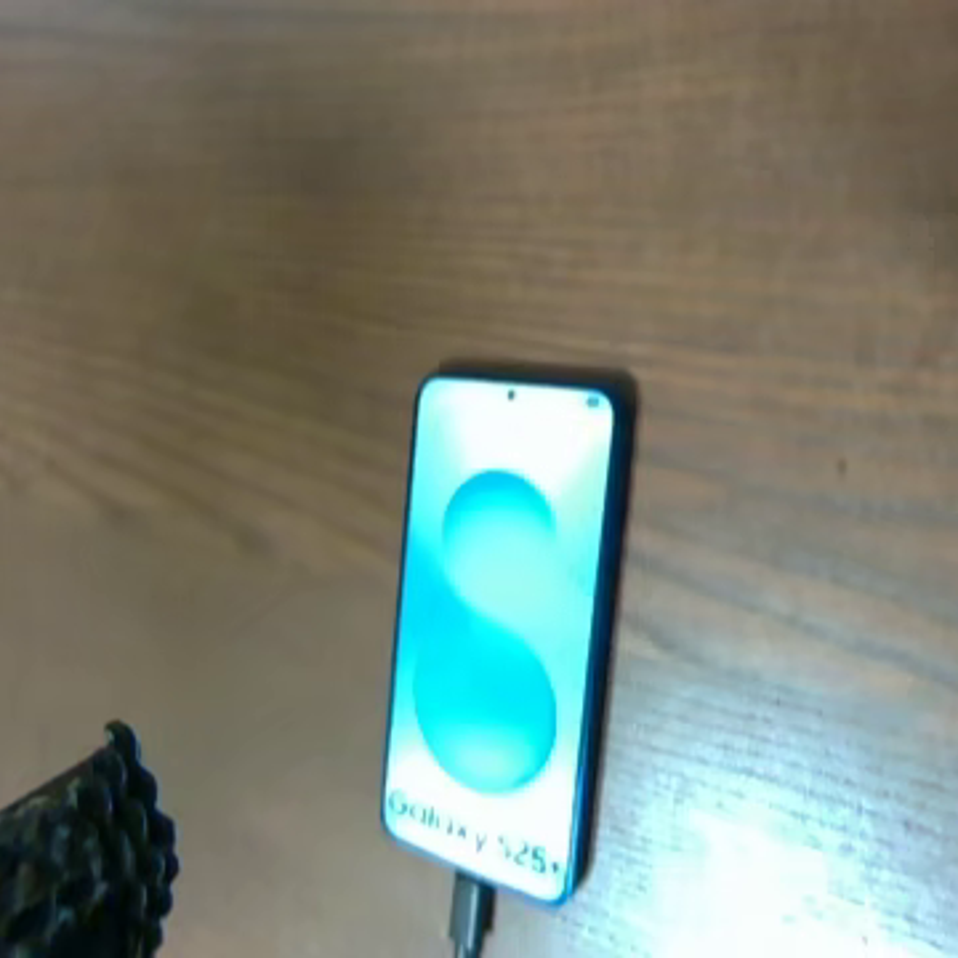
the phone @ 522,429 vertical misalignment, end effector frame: 25 mm down.
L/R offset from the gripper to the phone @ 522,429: 12 mm to the left.
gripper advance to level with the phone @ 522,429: 172 mm.
